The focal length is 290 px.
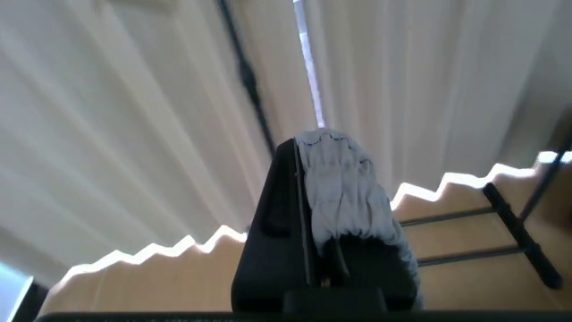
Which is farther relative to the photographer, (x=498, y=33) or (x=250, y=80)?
(x=498, y=33)

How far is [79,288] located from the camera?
1311 millimetres

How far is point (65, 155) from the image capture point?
88.4 centimetres

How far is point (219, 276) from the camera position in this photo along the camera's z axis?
1.187 m

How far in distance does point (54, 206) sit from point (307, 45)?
1.047 m

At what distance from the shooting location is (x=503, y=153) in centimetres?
107.4

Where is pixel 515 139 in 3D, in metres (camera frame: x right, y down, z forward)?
(0.826, -0.068, 1.026)

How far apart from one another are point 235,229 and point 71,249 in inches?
28.86

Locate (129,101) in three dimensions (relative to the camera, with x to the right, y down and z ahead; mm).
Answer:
(-415, -155, 792)

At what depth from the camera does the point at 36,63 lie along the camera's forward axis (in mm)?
685

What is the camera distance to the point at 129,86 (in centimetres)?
75.5

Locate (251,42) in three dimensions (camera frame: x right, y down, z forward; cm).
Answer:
(-7.7, -29.0, 73.1)

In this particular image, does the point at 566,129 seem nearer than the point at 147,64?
No

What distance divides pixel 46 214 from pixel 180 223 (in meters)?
0.479

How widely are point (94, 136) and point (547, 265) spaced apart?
142.1cm

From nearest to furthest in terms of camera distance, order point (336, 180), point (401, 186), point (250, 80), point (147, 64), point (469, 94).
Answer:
point (336, 180)
point (250, 80)
point (147, 64)
point (469, 94)
point (401, 186)

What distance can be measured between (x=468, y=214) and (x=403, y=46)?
71.8cm

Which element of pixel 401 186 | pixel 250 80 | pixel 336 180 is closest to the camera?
pixel 336 180

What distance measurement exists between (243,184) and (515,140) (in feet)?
3.238

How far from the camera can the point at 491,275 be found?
0.945 meters

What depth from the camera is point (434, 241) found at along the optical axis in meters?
1.063

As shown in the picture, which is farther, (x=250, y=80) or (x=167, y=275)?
(x=167, y=275)

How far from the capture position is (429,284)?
0.974 meters
